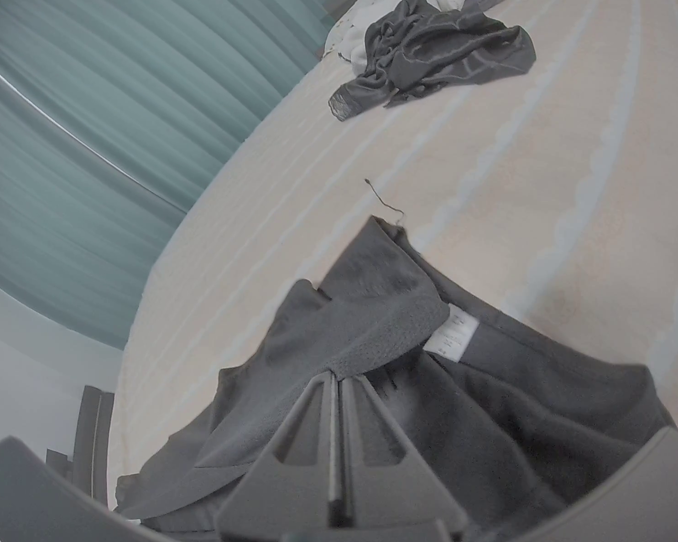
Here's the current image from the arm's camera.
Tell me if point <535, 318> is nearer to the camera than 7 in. Yes
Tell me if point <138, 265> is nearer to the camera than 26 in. No
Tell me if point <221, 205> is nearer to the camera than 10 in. No
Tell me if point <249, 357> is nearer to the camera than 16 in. Yes
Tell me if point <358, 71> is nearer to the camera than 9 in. No
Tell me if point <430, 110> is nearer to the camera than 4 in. No
